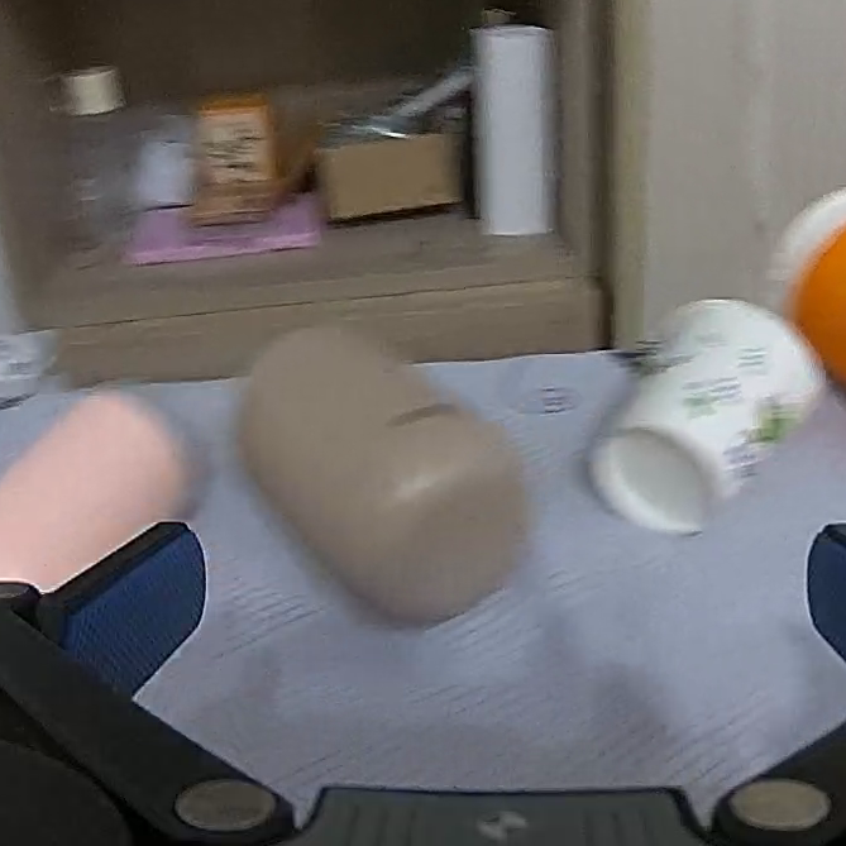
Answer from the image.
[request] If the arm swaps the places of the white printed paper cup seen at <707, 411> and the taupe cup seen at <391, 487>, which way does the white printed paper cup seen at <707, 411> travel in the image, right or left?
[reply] left
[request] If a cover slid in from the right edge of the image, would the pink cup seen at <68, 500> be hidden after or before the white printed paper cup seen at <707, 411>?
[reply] after
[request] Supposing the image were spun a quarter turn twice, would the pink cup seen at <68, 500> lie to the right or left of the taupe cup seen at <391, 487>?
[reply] right
